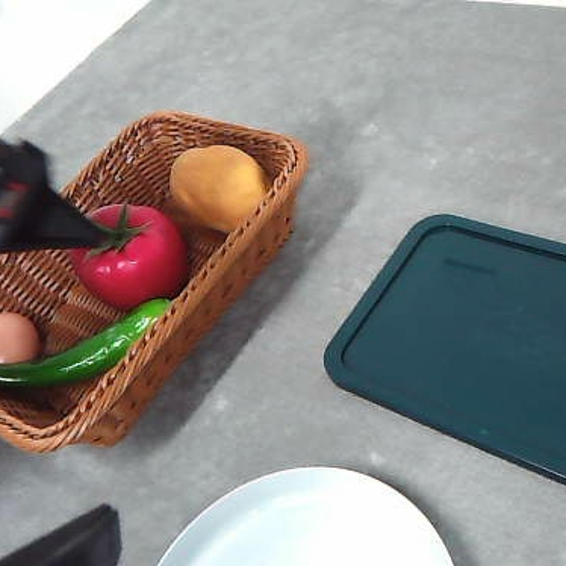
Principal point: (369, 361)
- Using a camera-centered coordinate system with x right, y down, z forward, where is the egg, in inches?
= (-10.4, -0.6, 19.6)
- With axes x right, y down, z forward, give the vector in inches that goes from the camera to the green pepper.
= (-7.4, -0.3, 18.9)
